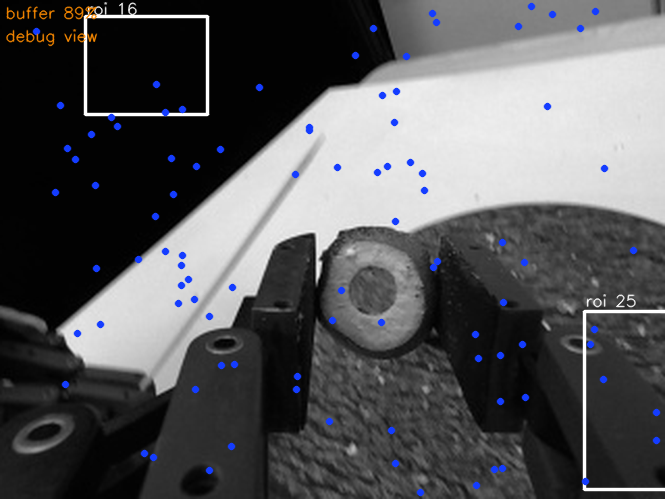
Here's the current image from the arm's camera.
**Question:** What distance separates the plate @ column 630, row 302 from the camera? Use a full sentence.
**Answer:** The range from the camera to the plate @ column 630, row 302 is 17.4 centimeters.

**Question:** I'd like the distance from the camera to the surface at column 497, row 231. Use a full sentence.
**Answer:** Seen from the camera, the surface at column 497, row 231 lies at a depth of 23.3 centimeters.

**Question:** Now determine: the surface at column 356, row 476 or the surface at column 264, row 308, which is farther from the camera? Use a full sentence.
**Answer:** From the camera's viewpoint, the farther of the surface at column 356, row 476 and the surface at column 264, row 308 is the surface at column 356, row 476.

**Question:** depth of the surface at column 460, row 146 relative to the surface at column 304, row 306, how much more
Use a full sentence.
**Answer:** Along the optical axis, the surface at column 460, row 146 lies beyond the surface at column 304, row 306 by 26.5 centimeters.

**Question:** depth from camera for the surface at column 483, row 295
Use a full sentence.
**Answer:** The image puts the surface at column 483, row 295 at a depth of 8.0 centimeters.

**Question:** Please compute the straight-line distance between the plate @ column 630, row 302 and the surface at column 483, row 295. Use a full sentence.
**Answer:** distance from the plate @ column 630, row 302 to the surface at column 483, row 295 is roughly 13.2 centimeters

